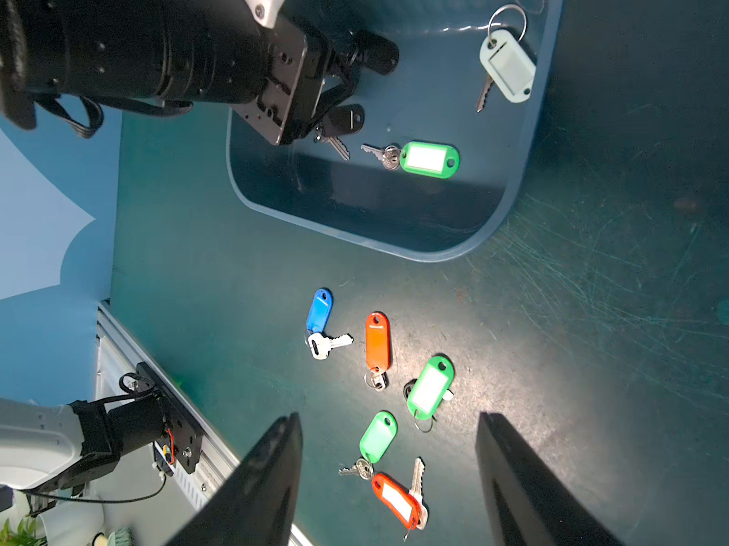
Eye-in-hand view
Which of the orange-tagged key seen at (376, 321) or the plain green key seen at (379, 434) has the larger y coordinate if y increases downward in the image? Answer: the plain green key
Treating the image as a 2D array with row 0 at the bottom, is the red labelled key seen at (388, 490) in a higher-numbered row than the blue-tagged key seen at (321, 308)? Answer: no
